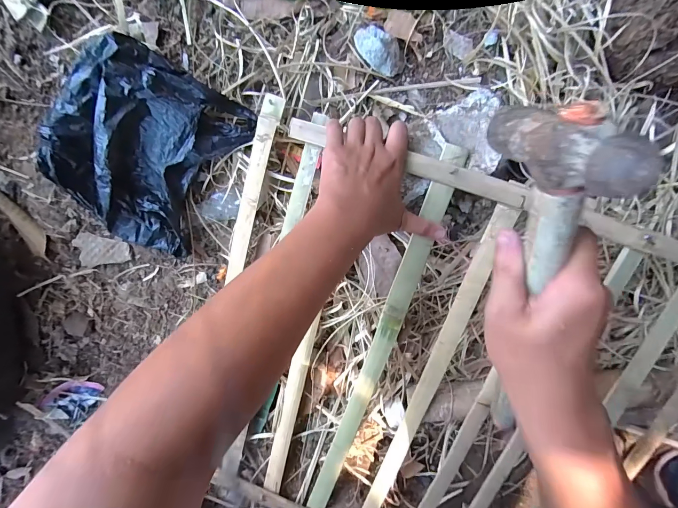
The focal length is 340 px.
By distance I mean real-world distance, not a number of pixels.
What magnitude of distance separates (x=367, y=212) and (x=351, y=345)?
230 millimetres

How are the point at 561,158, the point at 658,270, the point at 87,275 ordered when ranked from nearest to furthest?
the point at 561,158
the point at 658,270
the point at 87,275

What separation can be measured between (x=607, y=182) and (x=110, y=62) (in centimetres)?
43.5

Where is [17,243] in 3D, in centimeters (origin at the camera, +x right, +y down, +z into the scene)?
(-43.7, -1.4, 45.8)

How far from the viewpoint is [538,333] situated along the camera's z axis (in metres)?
0.20

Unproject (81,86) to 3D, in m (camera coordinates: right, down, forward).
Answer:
(-0.269, -0.175, 0.352)

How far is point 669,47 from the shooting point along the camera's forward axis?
0.31 meters

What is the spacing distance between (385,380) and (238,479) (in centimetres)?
24.4

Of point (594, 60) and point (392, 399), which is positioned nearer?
point (594, 60)

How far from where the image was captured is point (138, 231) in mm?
429

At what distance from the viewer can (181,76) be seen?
37.5 cm

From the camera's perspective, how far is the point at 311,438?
468mm

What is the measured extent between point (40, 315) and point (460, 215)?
1.871ft

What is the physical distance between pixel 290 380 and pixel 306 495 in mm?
172

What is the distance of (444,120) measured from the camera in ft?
1.17

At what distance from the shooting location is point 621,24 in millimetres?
326

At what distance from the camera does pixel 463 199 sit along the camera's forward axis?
16.27 inches

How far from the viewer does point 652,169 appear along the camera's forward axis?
0.13 metres

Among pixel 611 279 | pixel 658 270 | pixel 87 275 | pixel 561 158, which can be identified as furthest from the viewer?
pixel 87 275

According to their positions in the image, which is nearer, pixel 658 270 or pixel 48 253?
pixel 658 270

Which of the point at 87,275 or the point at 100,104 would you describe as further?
the point at 87,275

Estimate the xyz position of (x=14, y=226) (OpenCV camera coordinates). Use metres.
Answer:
(-0.425, -0.036, 0.441)

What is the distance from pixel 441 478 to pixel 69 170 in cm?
58.8
